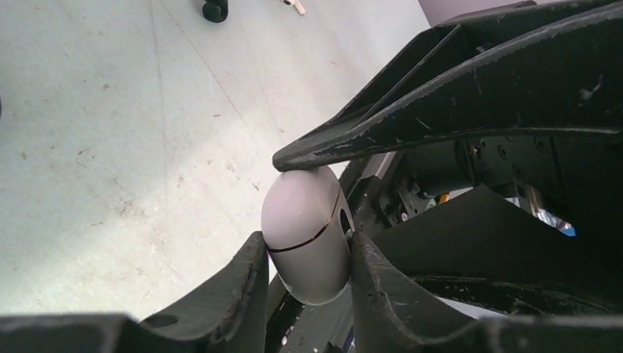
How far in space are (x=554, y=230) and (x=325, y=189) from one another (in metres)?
0.07

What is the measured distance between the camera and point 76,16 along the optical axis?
0.24 m

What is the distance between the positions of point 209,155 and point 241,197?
3.8cm

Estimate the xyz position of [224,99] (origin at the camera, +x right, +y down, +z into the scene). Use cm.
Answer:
(-6.3, -5.6, 30.5)

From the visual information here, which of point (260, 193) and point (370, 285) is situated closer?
point (370, 285)

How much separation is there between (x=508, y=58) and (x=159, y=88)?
230 millimetres

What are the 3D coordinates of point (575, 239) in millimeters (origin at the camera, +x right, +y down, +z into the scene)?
(79, 19, 121)

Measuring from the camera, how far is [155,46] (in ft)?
0.89

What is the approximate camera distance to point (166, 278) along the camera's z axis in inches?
9.53

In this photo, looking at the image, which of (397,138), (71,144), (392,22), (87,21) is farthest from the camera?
(392,22)

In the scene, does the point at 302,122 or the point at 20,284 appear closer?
the point at 20,284

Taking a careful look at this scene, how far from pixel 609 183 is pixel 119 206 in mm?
224

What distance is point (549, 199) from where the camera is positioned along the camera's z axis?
5.16 inches

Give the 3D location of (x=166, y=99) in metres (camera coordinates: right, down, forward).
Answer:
(-0.093, -0.049, 0.270)

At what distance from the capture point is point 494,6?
2.062 ft

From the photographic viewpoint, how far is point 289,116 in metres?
0.35

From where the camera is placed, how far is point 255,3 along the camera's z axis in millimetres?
353

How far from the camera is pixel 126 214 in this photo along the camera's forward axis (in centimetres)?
23.4

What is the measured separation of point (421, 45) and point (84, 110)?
183 mm

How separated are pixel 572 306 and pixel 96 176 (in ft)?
0.74

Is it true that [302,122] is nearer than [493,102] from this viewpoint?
No

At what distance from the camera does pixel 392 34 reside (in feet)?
1.76

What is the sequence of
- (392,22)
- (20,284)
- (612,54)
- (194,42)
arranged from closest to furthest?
(612,54)
(20,284)
(194,42)
(392,22)
